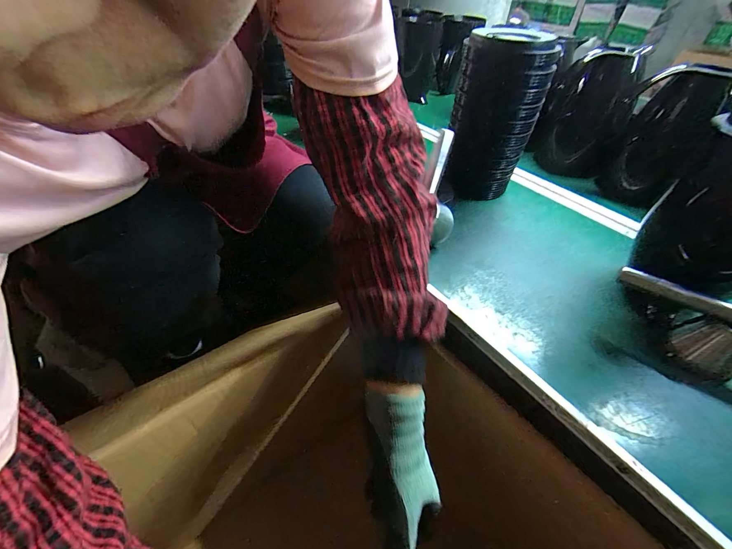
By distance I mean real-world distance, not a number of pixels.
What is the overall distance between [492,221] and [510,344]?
0.225 m

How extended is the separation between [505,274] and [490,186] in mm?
196

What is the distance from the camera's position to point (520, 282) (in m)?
0.397

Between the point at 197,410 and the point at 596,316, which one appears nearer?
the point at 197,410

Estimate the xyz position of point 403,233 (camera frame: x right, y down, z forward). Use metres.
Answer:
(0.035, -0.038, 0.287)

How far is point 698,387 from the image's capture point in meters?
0.293

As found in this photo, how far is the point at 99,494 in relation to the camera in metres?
0.243

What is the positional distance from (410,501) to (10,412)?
0.285 m

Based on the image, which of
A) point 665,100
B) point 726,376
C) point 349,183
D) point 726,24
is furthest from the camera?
point 726,24

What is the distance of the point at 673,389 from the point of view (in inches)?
11.74

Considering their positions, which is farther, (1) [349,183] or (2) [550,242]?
(2) [550,242]

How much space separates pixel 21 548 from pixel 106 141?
273 millimetres

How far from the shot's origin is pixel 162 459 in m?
0.307

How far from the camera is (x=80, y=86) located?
0.067 m

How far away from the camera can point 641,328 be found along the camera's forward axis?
0.346 meters

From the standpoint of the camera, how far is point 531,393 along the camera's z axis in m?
0.298

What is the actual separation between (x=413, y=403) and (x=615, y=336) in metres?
0.242

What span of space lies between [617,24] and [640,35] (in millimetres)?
175

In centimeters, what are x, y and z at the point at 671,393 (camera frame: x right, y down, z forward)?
(29.4, 11.4, 29.9)

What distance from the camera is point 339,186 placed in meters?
0.274

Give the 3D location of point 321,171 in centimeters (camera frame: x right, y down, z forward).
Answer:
(-4.0, -9.3, 28.2)

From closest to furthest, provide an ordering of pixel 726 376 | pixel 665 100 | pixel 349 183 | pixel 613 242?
pixel 349 183 → pixel 726 376 → pixel 613 242 → pixel 665 100
